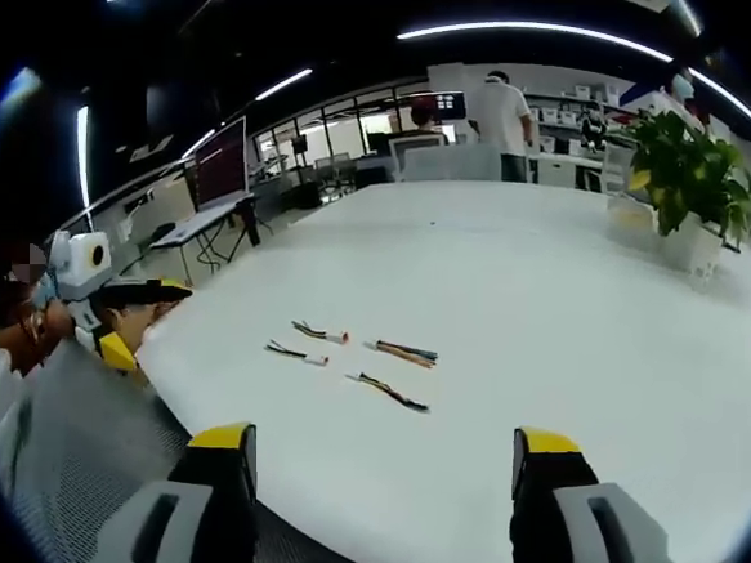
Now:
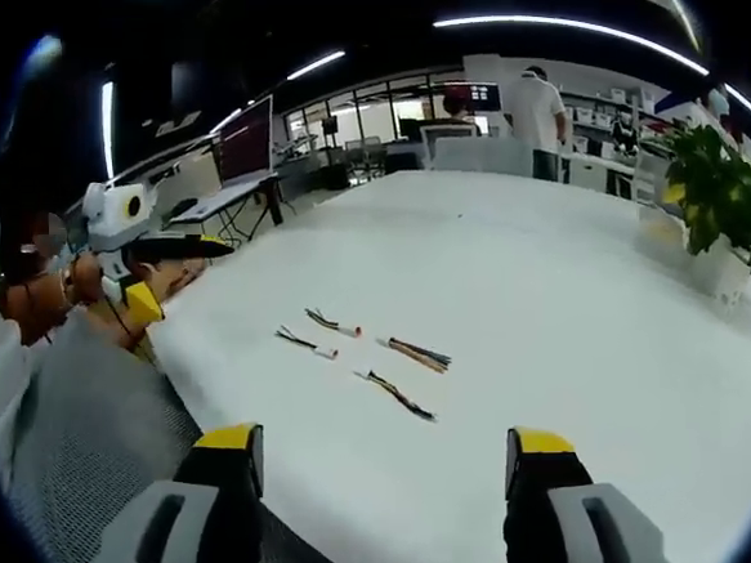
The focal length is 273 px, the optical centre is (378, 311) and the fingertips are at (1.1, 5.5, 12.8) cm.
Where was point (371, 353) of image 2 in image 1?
[361, 357]
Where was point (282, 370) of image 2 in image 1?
[275, 380]
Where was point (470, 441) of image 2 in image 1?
[466, 429]
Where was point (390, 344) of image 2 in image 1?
[378, 346]
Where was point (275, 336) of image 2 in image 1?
[264, 350]
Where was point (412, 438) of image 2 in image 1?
[407, 433]
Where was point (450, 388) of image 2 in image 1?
[440, 382]
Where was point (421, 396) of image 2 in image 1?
[414, 392]
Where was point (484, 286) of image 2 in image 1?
[463, 286]
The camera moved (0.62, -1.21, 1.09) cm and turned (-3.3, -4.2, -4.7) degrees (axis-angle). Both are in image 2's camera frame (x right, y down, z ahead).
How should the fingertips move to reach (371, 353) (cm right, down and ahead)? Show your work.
In image 1: (361, 357)
Lens distortion: small
With the camera's turn undone = (361, 357) rotated by (3.3, 4.2, 4.7) degrees = (378, 340)
Shift in y = 340 - 353 = -13 px
Pixels from centre = 340 - 311 = 29 px
Depth = (focal length × move down - pixels from centre × move ahead) / shift = (273 × (-1.21) - 29 × 1.09) / (-13) = (-330.33 - 31.61) / (-13) = -361.94 / (-13) = 27.8 cm
Right of the camera = (x - centre x) × depth / focal length = (371 - 378) × 27.8 / 273 = -0.7 cm
Down from the camera = (y - centre y) × depth / focal length = (353 - 311) × 27.8 / 273 = 4.3 cm
Offset = (right, down, depth) - fingertips = (-0.7, 4.3, 27.8) - (1.1, 5.5, 12.8) = (-1.8, -1.2, 15.0) cm
Would closing now pinch that exact spot? no
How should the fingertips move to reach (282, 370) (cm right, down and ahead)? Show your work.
In image 1: (275, 380)
Lens distortion: too large to triangulate
Depth ≈ 27.9 cm
Right of the camera ≈ -10.4 cm
Down from the camera ≈ 6.4 cm
Offset = (right, down, depth) - fingertips = (-10.4, 6.4, 27.9) - (1.1, 5.5, 12.8) = (-11.5, 0.9, 15.1) cm
Would closing now pinch that exact spot? no
